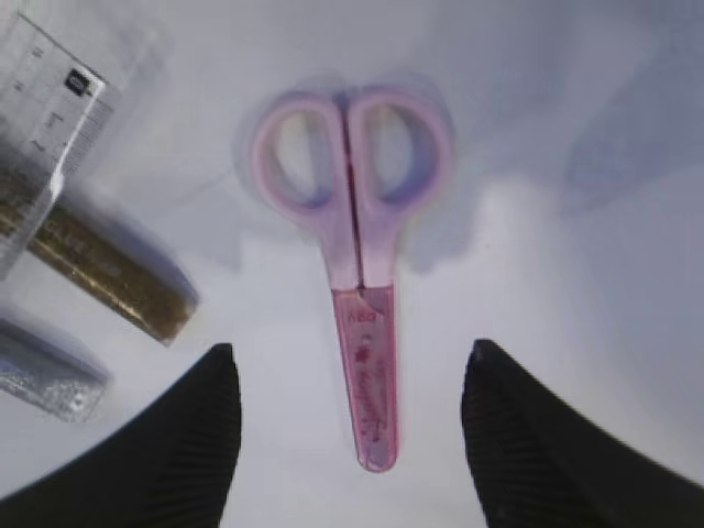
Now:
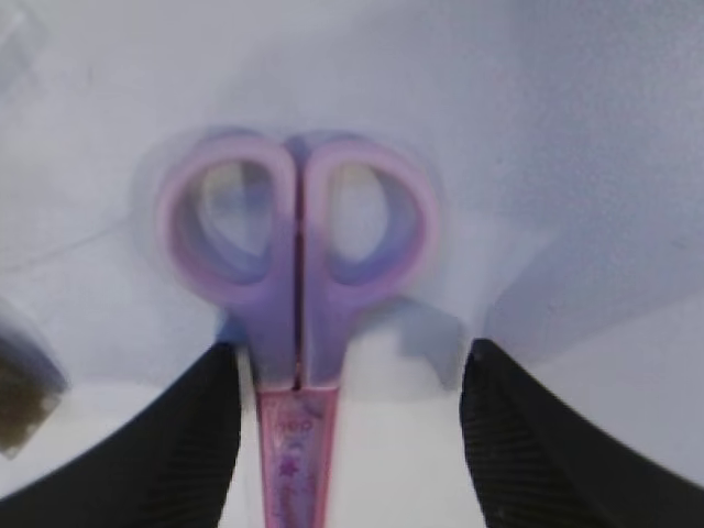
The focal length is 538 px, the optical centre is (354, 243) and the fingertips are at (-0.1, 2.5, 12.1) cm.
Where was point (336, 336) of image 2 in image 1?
[385, 241]
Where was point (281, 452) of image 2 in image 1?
[354, 341]
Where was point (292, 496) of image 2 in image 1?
[367, 380]
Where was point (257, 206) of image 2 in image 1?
[318, 149]
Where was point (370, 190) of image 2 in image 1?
[398, 129]
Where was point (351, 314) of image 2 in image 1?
[394, 224]
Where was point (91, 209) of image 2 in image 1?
[209, 160]
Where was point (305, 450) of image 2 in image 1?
[372, 340]
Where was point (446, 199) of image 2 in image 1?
[454, 130]
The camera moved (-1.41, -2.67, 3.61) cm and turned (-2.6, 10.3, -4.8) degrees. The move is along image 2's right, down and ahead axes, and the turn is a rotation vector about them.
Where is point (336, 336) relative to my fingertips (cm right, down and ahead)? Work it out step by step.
Same point in image 1: (385, 241)
Lens distortion: small
Corrected for the turn = (385, 241) rotated by (2.6, -10.3, 4.8) degrees = (289, 215)
Disparity in y = 215 - 336 = -121 px
Pixels from centre = 215 - 243 = -28 px
Depth = (focal length · move down - pixels from centre · move ahead) / disparity = (538 · (-2.67) - (-28) · 3.61) / (-121) = (-1436.46 - (-101.08)) / (-121) = -1335.38 / (-121) = 11.0 cm
Right of the camera = (x - centre x) · depth / focal length = (336 - 354) · 11.0 / 538 = -0.4 cm
Down from the camera = (y - centre y) · depth / focal length = (336 - 243) · 11.0 / 538 = 1.9 cm
From the fingertips = (right, down, depth) - fingertips = (-0.4, 1.9, 11.0) - (-0.1, 2.5, 12.1) = (-0.3, -0.6, -1.1) cm
If I closed now, would that point be between the fingertips? yes
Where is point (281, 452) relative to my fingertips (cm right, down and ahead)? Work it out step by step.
Same point in image 1: (354, 341)
Lens distortion: small
Corrected for the turn = (354, 341) rotated by (2.6, -10.3, 4.8) degrees = (249, 313)
Disparity in y = 313 - 452 = -139 px
Pixels from centre = 313 - 243 = 70 px
Depth = (focal length · move down - pixels from centre · move ahead) / disparity = (538 · (-2.67) - 70 · 3.61) / (-139) = (-1436.46 - 252.7) / (-139) = -1689.16 / (-139) = 12.2 cm
Right of the camera = (x - centre x) · depth / focal length = (281 - 354) · 12.2 / 538 = -1.7 cm
Down from the camera = (y - centre y) · depth / focal length = (452 - 243) · 12.2 / 538 = 4.7 cm
From the fingertips = (right, down, depth) - fingertips = (-1.7, 4.7, 12.2) - (-0.1, 2.5, 12.1) = (-1.6, 2.2, 0.1) cm
If I closed now, would that point be between the fingertips? no
